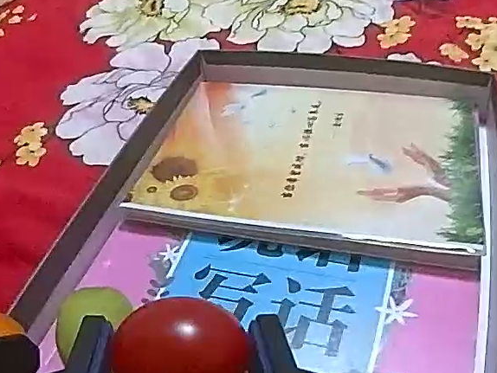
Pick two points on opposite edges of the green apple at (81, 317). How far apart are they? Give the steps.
Actual span ≈ 3.5 cm
Endpoints: (56, 336), (120, 291)
Span in pixels = √((120 − 56)² + (336 − 291)²) = 78 px
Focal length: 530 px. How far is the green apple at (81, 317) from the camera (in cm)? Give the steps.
Distance from the camera = focal length × actual span ÷ span in pixels = 530 × 3.5 ÷ 78 = 23.8 cm
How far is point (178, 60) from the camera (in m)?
0.438
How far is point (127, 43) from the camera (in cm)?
47.2
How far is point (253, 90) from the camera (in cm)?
37.9
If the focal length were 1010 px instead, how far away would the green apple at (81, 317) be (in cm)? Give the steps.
Distance from the camera = focal length × actual span ÷ span in pixels = 1010 × 3.5 ÷ 78 = 45.3 cm
